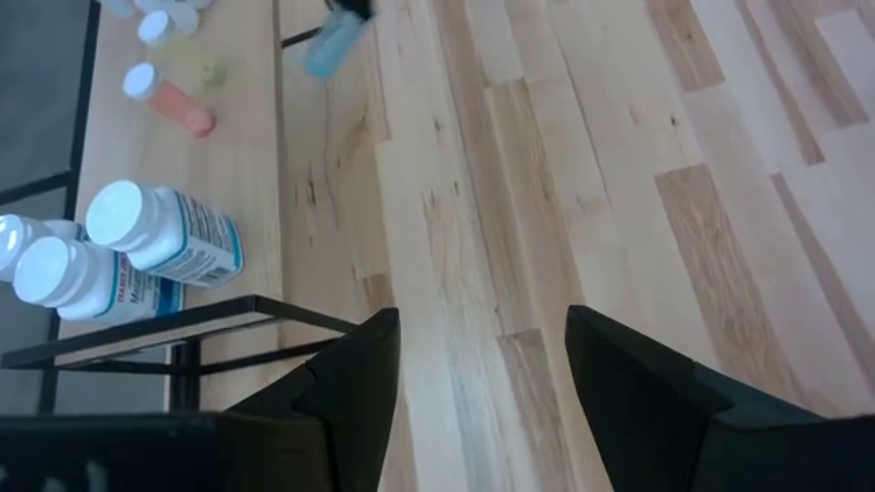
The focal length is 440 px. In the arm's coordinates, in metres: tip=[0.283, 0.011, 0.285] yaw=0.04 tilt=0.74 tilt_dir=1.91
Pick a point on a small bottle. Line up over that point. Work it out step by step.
Small bottle: at (151, 89)
Going straight down, the gripper lands at: (544, 387)
Gap right in the image ≈ -0.246 m
Gap up in the image ≈ 0.193 m
Image right, in the arm's axes = (cos(yaw), sin(yaw)) = (cos(0.04), sin(0.04)) = (0.999, 0.040)
Image up, in the arm's axes = (-sin(yaw), cos(yaw)) = (-0.040, 0.999)
Move = gap right × image right + gap up × image up = -0.246 × (0.999, 0.040) + 0.193 × (-0.040, 0.999) = (-0.253, 0.183) m
Goal = tip + move = (0.283, 0.011) + (-0.253, 0.183) = (0.030, 0.194) m
Distance to move = √((-0.253)² + 0.183²) = 0.312 m
Lined up to begin with (within 0.02 m)? 0.312 ≥ 0.02, so no
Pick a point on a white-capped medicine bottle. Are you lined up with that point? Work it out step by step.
White-capped medicine bottle: at (77, 278)
Going straight down, the gripper lands at: (544, 387)
Gap right in the image ≈ -0.246 m
Gap up in the image ≈ 0.051 m
Image right, in the arm's axes = (cos(yaw), sin(yaw)) = (cos(0.04), sin(0.04)) = (0.999, 0.040)
Image up, in the arm's axes = (-sin(yaw), cos(yaw)) = (-0.040, 0.999)
Move = gap right × image right + gap up × image up = -0.246 × (0.999, 0.040) + 0.051 × (-0.040, 0.999) = (-0.248, 0.041) m
Goal = tip + move = (0.283, 0.011) + (-0.248, 0.041) = (0.035, 0.052) m
Distance to move = √((-0.248)² + 0.041²) = 0.251 m
Lined up (within 0.02 m)? 0.251 ≥ 0.02, so no
